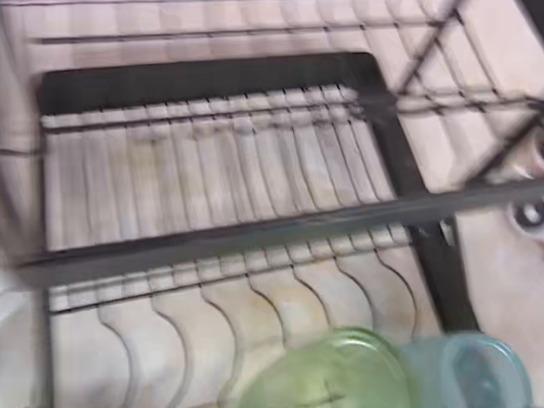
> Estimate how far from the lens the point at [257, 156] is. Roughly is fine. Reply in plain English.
Seen from the camera, the point at [257, 156] lies at a depth of 19 in.
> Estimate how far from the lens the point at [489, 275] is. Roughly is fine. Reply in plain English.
Seen from the camera, the point at [489, 275] lies at a depth of 20 in.
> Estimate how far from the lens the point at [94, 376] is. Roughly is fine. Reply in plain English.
Seen from the camera, the point at [94, 376] lies at a depth of 15 in.
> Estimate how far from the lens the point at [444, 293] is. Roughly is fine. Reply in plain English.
Seen from the camera, the point at [444, 293] lies at a depth of 17 in.
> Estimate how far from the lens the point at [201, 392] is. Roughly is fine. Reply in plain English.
Seen from the camera, the point at [201, 392] lies at a depth of 15 in.
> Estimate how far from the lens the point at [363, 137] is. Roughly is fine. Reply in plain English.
Seen from the camera, the point at [363, 137] lies at a depth of 20 in.
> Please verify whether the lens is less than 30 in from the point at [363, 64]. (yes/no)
Yes
